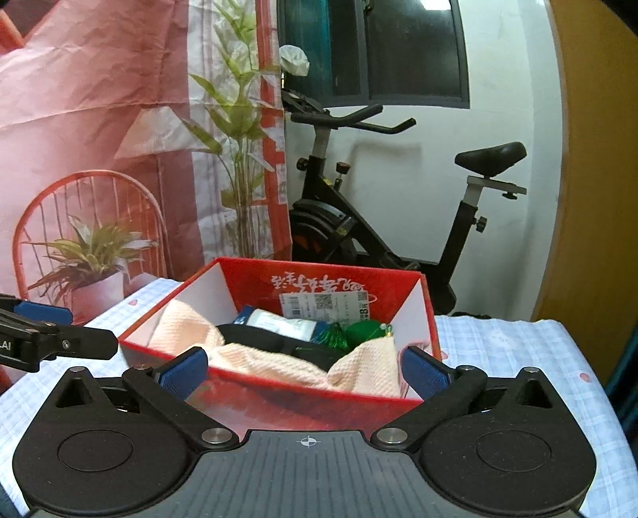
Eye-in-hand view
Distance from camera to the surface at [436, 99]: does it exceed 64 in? nope
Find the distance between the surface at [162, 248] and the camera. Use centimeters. approximately 71.3 cm
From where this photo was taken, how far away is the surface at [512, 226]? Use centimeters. approximately 98.0 cm
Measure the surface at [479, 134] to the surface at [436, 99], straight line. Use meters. approximately 0.264 m
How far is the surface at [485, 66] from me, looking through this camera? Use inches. approximately 30.9 in
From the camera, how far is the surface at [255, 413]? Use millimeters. approximately 232 mm
